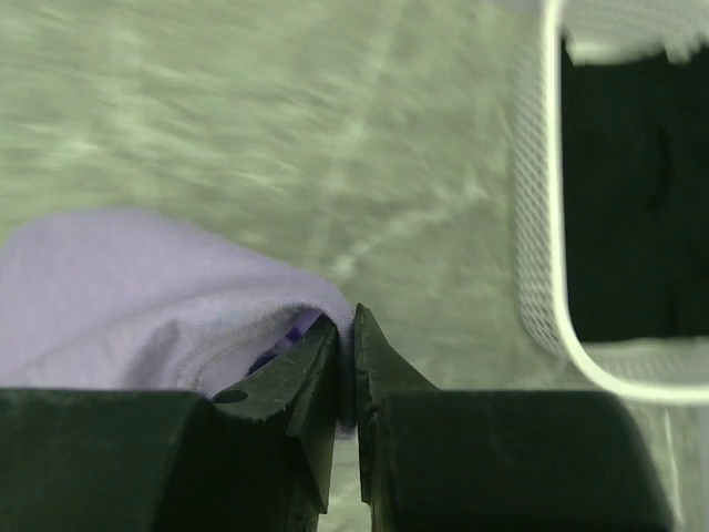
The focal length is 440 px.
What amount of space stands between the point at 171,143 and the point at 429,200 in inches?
8.54

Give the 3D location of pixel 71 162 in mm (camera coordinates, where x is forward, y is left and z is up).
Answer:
(320, 216, 75)

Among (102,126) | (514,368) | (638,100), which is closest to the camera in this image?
(102,126)

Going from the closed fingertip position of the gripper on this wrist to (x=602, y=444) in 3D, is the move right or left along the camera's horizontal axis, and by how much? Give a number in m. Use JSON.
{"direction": "right", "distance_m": 0.023}

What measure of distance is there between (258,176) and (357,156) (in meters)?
0.085

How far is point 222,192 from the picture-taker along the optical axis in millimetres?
344

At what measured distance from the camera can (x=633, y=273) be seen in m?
0.397

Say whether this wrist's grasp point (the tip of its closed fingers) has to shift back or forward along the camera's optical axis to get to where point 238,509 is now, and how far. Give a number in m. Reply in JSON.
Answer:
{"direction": "back", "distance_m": 0.094}

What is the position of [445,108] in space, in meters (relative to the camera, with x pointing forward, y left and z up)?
(0.401, -0.076, 0.144)

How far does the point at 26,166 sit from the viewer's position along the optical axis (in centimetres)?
31.2

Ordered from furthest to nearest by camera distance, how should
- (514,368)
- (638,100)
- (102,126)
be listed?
1. (638,100)
2. (514,368)
3. (102,126)

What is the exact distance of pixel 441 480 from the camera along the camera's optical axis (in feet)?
0.106

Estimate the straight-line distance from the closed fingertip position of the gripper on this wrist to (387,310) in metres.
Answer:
0.219

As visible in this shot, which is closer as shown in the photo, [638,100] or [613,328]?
[613,328]

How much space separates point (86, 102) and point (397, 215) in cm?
25.7

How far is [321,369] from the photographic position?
0.327 ft

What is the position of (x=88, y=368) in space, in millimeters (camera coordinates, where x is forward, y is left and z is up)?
(221, 141, -53)

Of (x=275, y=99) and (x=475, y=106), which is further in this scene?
(x=475, y=106)

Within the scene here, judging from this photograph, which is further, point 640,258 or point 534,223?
point 640,258

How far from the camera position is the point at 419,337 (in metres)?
0.370

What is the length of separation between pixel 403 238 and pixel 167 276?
201mm

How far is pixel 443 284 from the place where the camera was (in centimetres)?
38.1

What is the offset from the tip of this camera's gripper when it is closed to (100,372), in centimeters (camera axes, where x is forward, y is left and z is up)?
(7.0, 12.8, -3.7)

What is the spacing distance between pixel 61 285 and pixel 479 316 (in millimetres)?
309

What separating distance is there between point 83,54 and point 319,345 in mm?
349

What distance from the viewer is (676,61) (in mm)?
429

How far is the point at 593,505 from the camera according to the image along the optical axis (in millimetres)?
29
